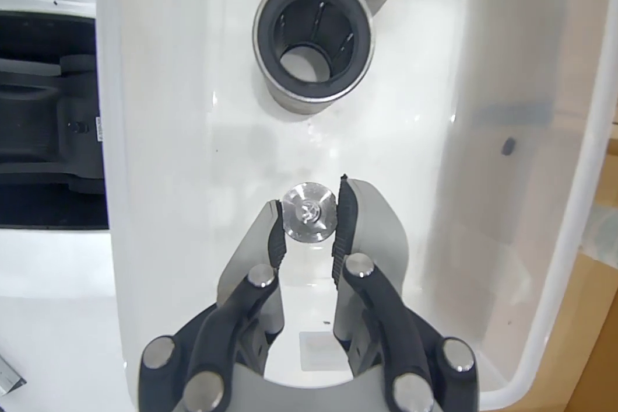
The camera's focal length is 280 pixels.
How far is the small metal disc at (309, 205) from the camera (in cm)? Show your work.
Real span ~ 2.8 cm
Opposite edges: (309, 182), (309, 243)
Span in the image = 243 - 182 = 61 px
Distance = focal length * real span / span in the image = 280 * 2.8 / 61 = 12.9 cm
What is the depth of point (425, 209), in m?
0.213
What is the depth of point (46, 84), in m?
0.433
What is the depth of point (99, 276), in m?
0.454
